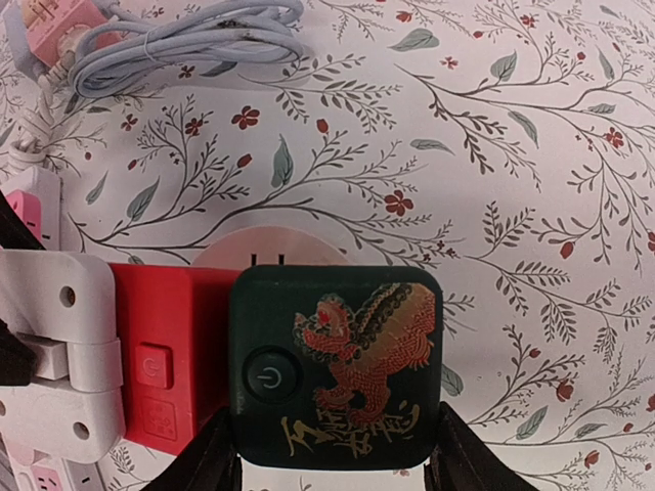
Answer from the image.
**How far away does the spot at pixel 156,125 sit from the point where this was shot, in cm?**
Roughly 20.8 cm.

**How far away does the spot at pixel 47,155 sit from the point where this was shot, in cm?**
Roughly 21.9 cm.

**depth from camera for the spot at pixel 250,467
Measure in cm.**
Roughly 6.3 cm.

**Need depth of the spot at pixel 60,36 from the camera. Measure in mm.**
Roughly 177 mm.

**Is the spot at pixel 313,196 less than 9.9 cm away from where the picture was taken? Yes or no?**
No.

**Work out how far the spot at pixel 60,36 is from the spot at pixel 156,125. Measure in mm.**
Roughly 119 mm.

